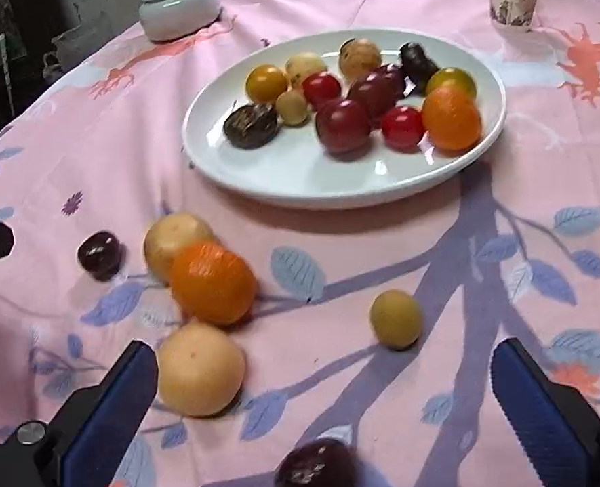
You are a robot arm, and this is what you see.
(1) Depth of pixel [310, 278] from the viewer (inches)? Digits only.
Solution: 9.4
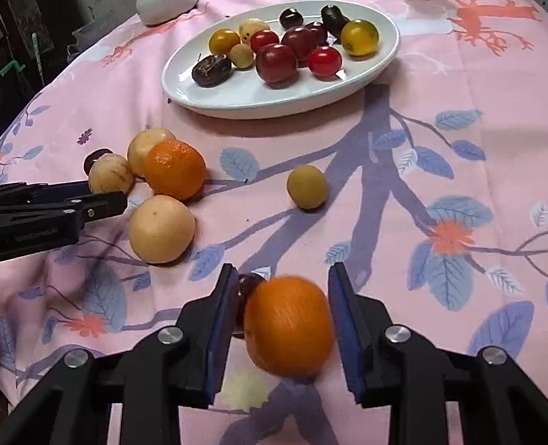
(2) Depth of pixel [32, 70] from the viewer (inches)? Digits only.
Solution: 53.5
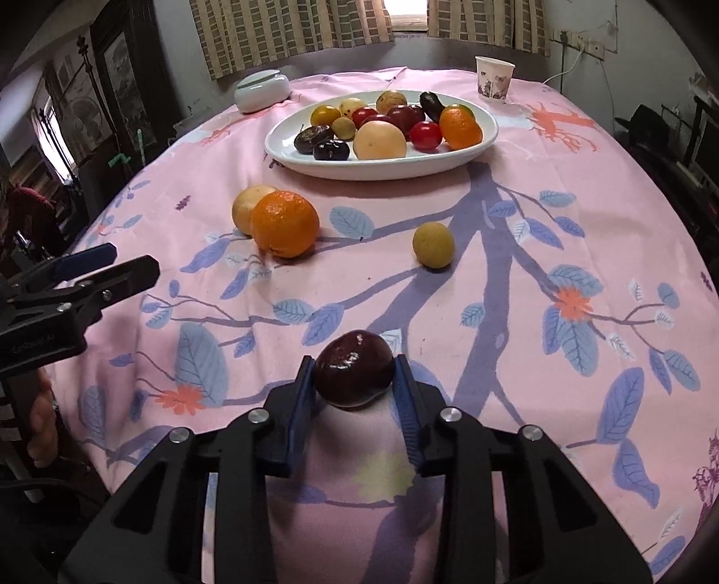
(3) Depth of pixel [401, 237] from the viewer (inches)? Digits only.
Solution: 7.2
